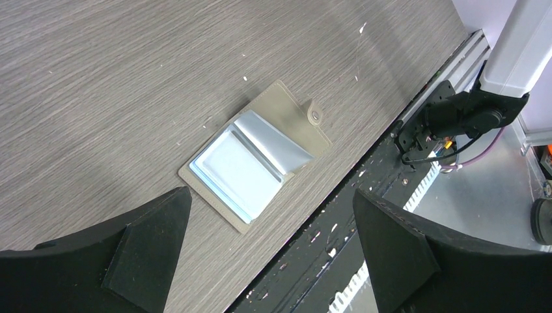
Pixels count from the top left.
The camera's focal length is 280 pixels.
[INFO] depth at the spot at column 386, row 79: 0.467 meters
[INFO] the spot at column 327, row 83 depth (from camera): 0.405 meters
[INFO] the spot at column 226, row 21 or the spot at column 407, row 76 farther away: the spot at column 407, row 76
